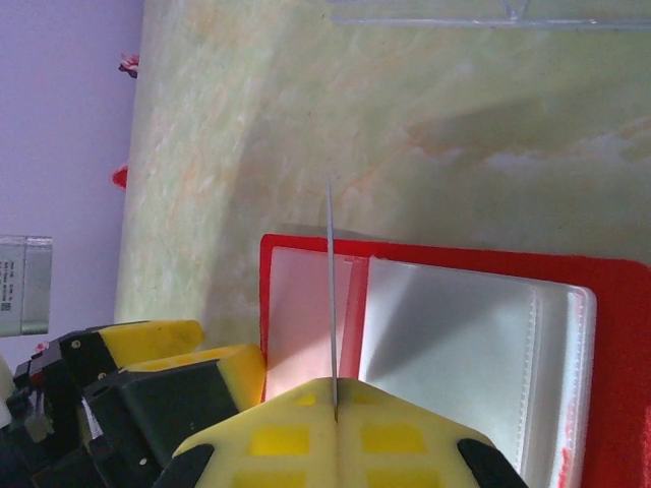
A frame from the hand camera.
**Question:** camera to point x=191, y=366 distance pls
**Answer:** 15.7 cm

**Question:** camera to point x=496, y=60 distance pls
**Answer:** 11.8 cm

**Question:** camera to point x=331, y=133 distance pls
**Answer:** 18.0 cm

**Question:** camera to point x=370, y=124 distance pls
**Answer:** 16.0 cm

**Question:** camera to point x=390, y=147 distance pls
**Answer:** 15.0 cm

**Question:** camera to point x=496, y=148 distance pls
**Answer:** 11.6 cm

**Question:** I'd like the distance from the camera to point x=423, y=168.
**Answer:** 13.7 cm

**Question:** Checking: how far is point x=390, y=147 from point x=496, y=60?
**Answer:** 4.6 cm

